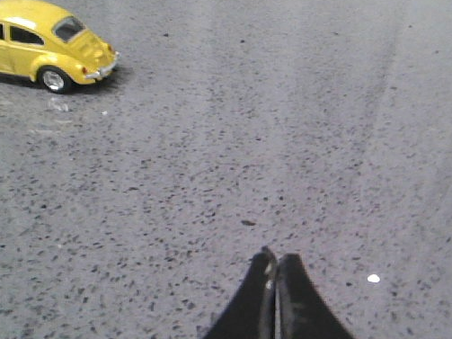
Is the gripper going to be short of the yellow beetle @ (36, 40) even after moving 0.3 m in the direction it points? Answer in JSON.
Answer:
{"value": false}
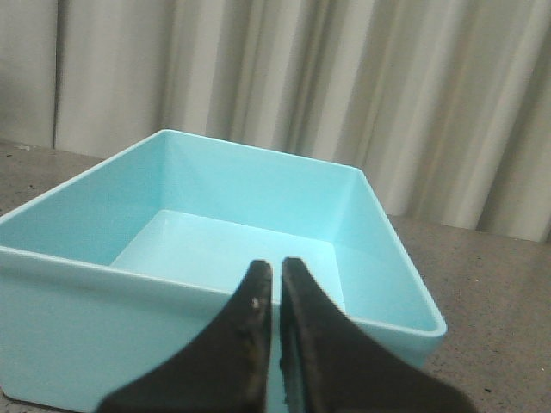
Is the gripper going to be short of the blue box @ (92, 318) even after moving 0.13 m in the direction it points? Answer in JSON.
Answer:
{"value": false}
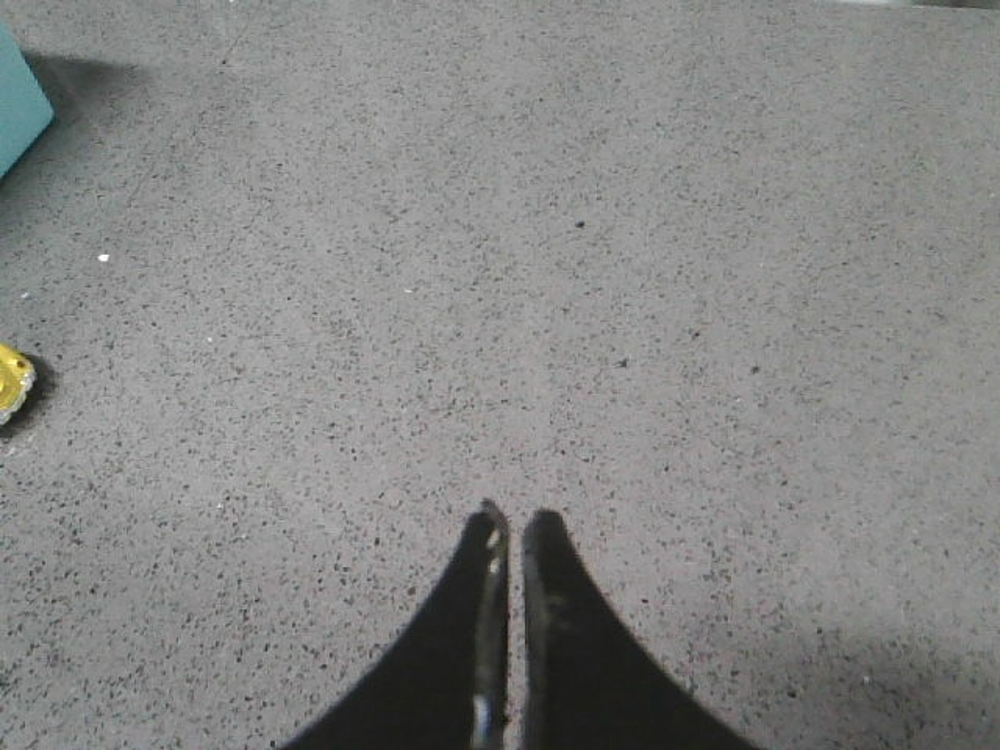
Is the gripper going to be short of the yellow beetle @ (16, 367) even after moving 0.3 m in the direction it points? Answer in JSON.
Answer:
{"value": false}
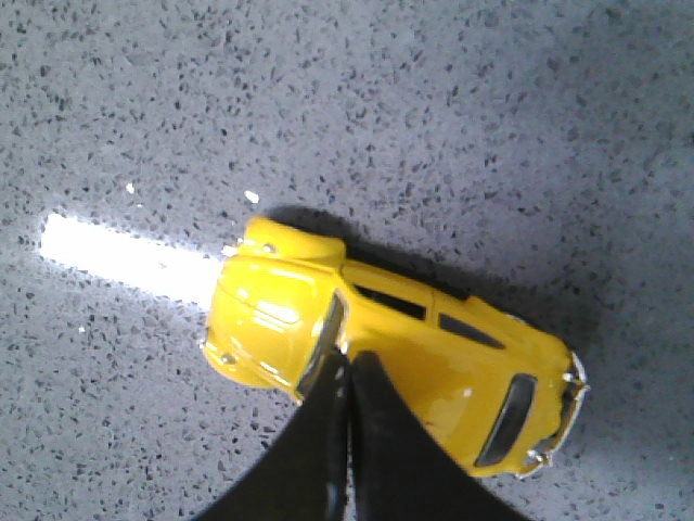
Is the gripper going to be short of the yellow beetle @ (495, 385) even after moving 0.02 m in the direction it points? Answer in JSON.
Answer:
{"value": false}
